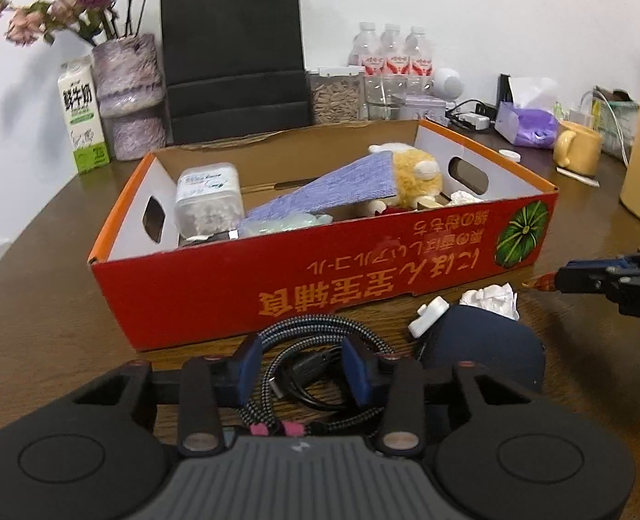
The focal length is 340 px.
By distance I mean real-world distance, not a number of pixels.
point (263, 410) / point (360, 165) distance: 8.2 inches
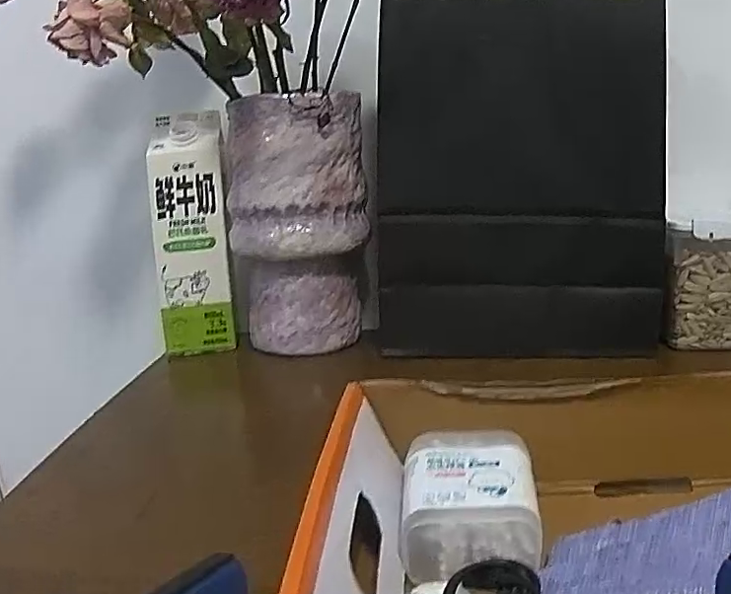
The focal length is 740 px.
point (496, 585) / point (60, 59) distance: 30.0 inches
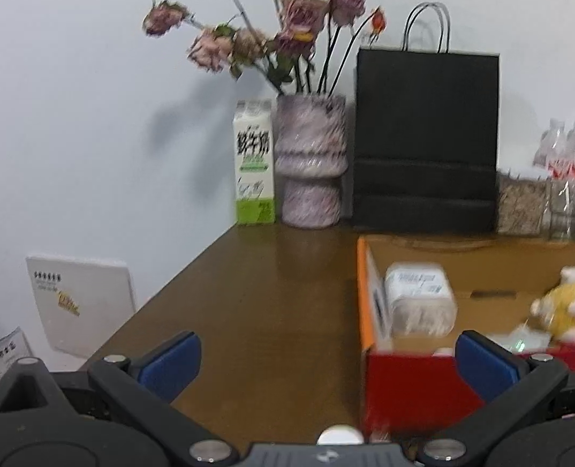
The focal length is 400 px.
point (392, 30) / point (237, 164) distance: 15.8 inches
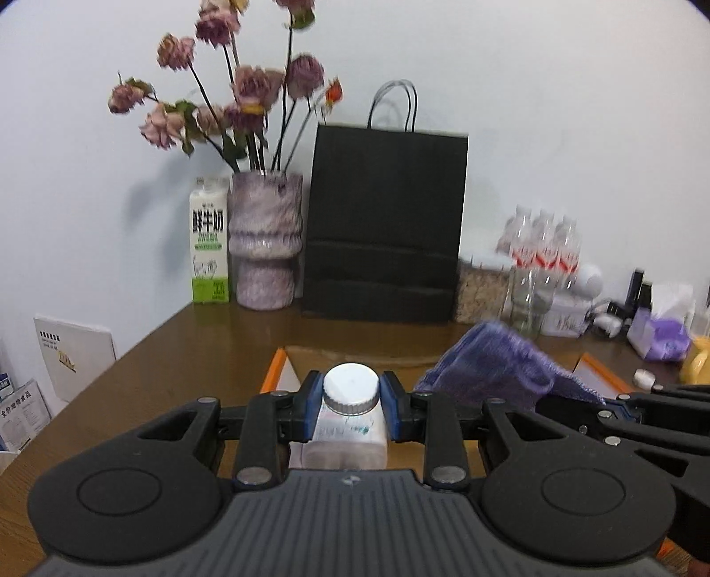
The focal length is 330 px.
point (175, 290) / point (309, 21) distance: 24.3 inches
